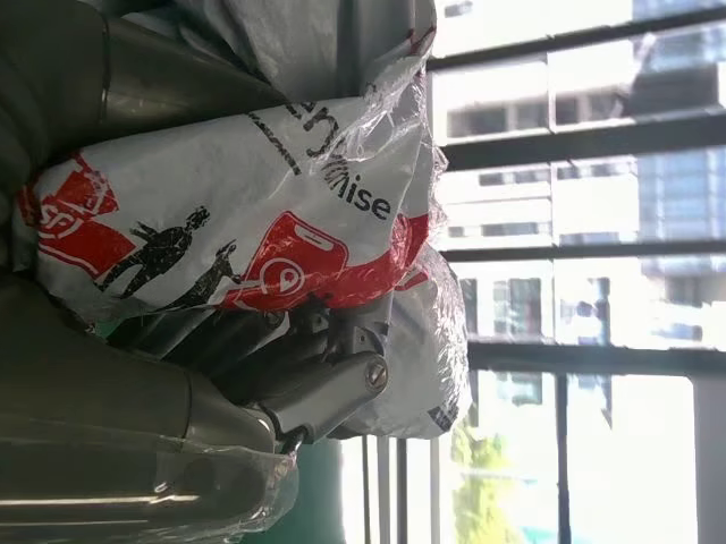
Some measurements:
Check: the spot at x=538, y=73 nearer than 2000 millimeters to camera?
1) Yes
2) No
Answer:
2
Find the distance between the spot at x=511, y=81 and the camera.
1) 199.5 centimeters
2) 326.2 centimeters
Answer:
2
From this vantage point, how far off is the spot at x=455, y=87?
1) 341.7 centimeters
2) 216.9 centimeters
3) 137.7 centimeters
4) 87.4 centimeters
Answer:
1
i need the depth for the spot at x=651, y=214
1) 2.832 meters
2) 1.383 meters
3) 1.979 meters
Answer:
1
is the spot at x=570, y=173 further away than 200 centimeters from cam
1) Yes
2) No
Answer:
1
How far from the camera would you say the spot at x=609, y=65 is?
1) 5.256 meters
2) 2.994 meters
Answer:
2
